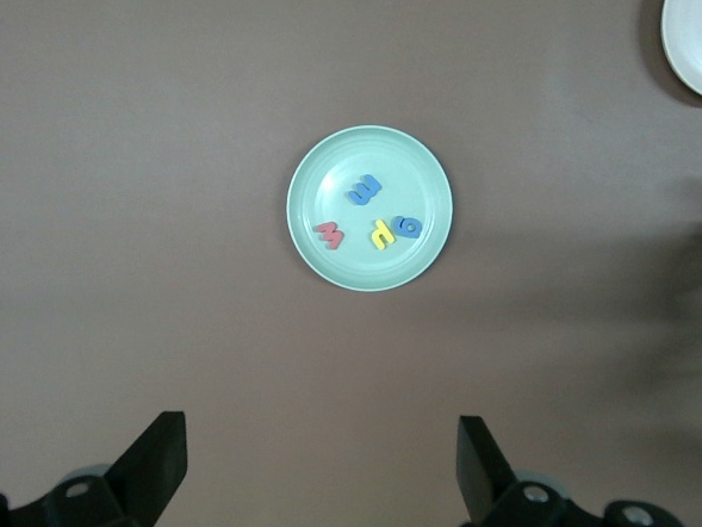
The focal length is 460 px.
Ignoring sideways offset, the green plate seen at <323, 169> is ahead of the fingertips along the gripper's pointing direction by 16.4 in.
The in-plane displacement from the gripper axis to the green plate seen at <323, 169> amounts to 1.0 in left and 5.6 in up.
